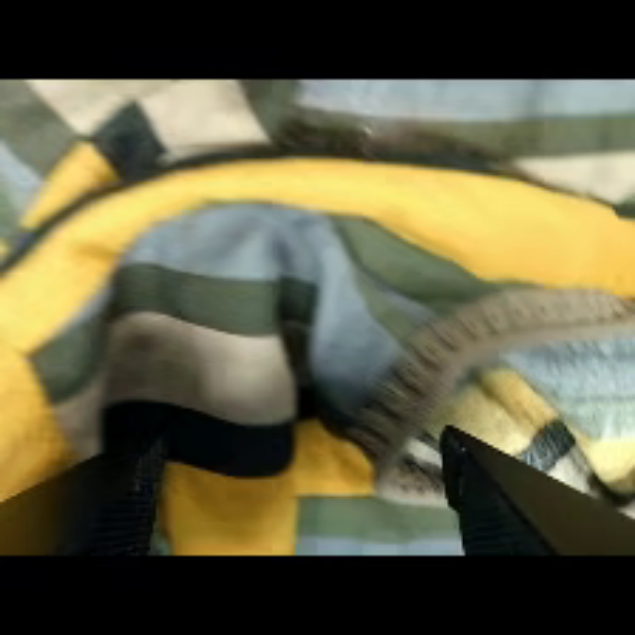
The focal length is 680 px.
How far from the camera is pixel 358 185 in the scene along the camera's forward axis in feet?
0.555

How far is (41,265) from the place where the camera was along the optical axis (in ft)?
0.493

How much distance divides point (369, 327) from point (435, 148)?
0.068m

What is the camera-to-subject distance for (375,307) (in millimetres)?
186

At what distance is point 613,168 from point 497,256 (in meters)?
0.075

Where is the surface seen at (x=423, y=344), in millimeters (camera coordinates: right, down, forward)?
(36, 4, 193)

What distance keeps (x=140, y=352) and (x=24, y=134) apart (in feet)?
0.192

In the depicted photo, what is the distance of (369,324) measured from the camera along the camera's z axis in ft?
0.611

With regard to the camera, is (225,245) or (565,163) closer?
(225,245)

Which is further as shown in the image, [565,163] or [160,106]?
[565,163]

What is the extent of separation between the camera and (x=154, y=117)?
0.546ft

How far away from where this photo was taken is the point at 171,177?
0.525 feet

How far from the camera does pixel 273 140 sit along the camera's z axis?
0.586 ft

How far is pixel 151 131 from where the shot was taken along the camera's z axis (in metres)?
0.167

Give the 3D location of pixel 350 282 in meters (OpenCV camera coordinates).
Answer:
(0.014, -0.012, 0.182)

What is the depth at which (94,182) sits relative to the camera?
0.546 feet

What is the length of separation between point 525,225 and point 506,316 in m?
0.028

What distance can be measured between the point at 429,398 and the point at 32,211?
11.6cm

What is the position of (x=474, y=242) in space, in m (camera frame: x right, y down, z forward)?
(0.049, -0.024, 0.190)

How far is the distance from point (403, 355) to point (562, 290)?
0.062 meters
